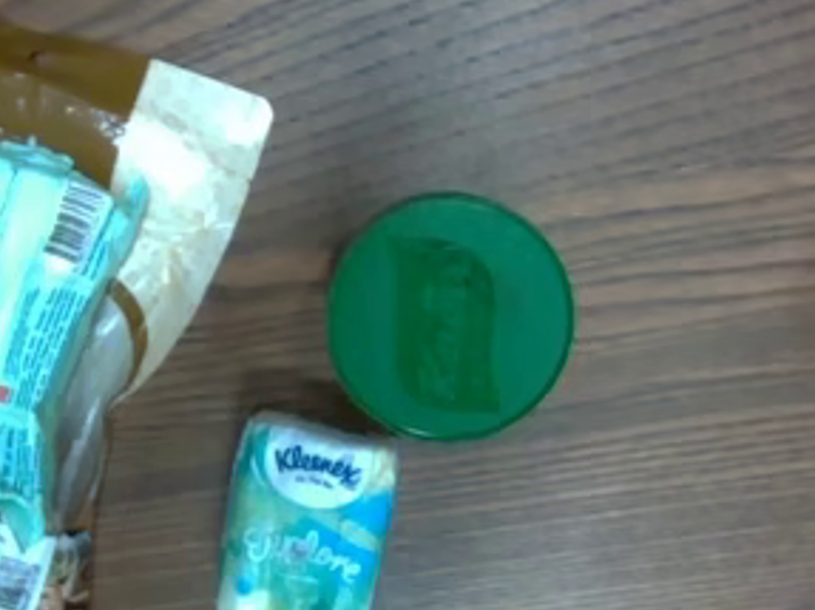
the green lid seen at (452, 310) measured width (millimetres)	63
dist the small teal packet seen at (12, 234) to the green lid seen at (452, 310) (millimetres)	145
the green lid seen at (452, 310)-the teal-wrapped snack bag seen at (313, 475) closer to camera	green lid
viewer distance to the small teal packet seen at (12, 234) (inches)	11.5
